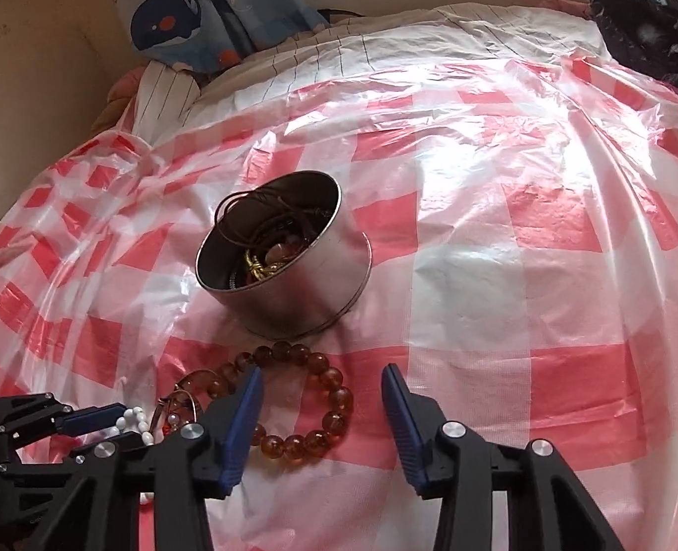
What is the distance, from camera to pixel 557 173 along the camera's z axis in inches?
6.49

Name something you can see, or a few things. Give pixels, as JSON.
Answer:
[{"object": "whale-print cloth", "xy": [173, 20]}]

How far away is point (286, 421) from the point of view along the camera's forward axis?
13.7 centimetres

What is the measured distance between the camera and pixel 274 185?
20.2 cm

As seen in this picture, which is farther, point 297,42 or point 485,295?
point 297,42

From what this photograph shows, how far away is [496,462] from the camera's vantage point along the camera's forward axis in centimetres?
6.5

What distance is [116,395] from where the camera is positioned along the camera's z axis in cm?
17.2

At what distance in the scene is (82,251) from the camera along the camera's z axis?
34.8cm

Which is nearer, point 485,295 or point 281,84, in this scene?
point 485,295

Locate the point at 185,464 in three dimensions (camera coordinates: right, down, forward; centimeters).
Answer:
(-3.8, 4.6, 5.8)

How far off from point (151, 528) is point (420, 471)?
16.3 centimetres

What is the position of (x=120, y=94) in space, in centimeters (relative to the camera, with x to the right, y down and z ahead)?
(-59.5, -52.6, 58.0)

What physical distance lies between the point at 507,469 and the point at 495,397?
0.167 ft

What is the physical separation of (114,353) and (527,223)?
30.1 cm

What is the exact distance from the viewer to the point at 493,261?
0.143m

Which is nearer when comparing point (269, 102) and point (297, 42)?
point (269, 102)

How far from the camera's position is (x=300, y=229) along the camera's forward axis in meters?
0.203

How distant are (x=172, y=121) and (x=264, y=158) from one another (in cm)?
51.5
